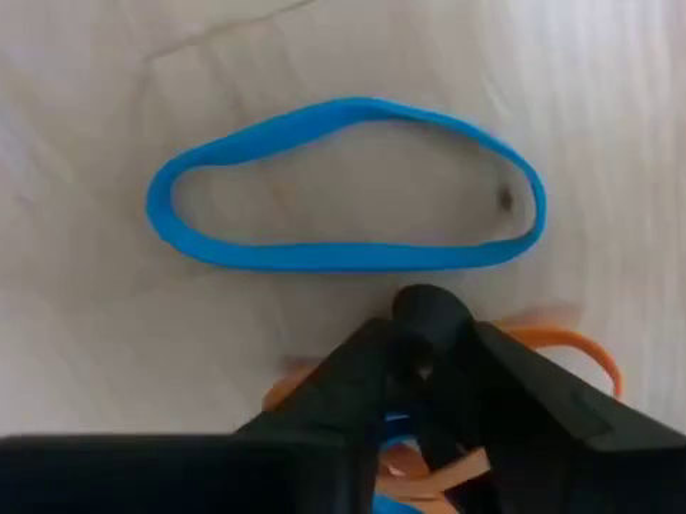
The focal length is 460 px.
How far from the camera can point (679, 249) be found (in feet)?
0.298

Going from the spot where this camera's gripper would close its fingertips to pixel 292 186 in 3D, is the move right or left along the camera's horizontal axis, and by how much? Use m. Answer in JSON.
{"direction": "left", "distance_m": 0.031}

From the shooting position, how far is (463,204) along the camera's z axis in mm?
93

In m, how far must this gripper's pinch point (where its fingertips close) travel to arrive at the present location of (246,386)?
0.048

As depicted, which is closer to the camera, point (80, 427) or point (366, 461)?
point (366, 461)

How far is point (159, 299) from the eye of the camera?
0.110 meters

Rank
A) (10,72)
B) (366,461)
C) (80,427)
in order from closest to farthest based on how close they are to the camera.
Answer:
(366,461)
(10,72)
(80,427)

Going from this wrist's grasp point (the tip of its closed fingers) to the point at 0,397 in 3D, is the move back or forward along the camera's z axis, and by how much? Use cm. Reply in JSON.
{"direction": "forward", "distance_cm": 2.0}

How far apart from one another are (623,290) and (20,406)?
0.500 ft

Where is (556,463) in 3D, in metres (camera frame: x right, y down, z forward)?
(0.030, 0.029, 0.061)

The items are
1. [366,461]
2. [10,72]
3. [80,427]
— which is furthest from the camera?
[80,427]

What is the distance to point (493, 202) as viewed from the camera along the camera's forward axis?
0.092 m

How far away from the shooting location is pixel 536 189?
0.087 metres

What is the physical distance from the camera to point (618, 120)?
0.271ft

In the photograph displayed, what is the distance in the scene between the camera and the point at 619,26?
7.7 cm

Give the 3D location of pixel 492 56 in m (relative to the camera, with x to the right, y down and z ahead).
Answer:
(0.027, -0.036, 0.081)

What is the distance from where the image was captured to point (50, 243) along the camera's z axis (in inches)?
4.22

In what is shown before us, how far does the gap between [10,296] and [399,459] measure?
0.098 meters

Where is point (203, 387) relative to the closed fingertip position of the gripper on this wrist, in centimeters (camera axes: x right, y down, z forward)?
(-5.6, 1.4, 1.2)

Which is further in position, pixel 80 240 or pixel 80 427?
pixel 80 427

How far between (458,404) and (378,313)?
0.087 feet

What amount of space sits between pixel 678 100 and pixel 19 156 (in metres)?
0.129

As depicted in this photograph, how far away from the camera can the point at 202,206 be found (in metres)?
0.099

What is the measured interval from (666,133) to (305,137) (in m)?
0.069

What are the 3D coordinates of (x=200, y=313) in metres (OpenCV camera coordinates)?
(-0.033, 0.013, 0.110)

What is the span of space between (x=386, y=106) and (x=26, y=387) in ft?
0.378
